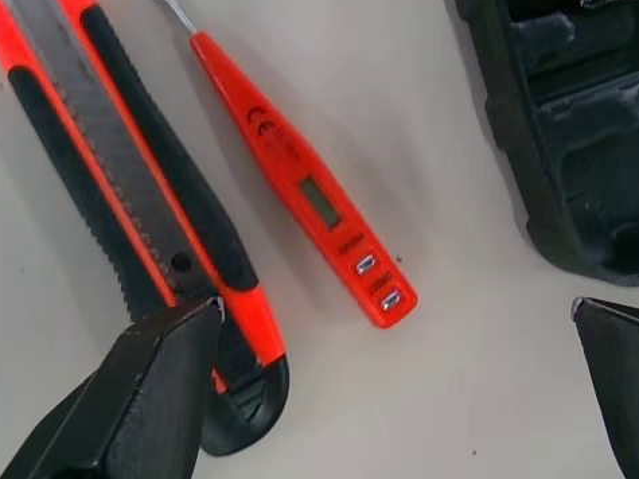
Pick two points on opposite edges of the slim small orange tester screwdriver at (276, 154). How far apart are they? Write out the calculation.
Actual span ≈ 1.5 cm
Edges: (260, 166), (301, 136)
Apparent span = √((301 − 260)² + (166 − 136)²) = 51 px
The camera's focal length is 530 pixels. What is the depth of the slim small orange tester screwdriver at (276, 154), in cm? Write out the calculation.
Distance = focal length × actual span ÷ apparent span = 530 × 1.5 ÷ 51 = 15.6 cm
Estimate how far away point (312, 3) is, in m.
0.162
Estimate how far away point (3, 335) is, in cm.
14.5
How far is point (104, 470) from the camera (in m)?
0.059
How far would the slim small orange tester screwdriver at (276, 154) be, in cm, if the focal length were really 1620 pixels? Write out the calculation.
Distance = focal length × actual span ÷ apparent span = 1620 × 1.5 ÷ 51 = 47.6 cm
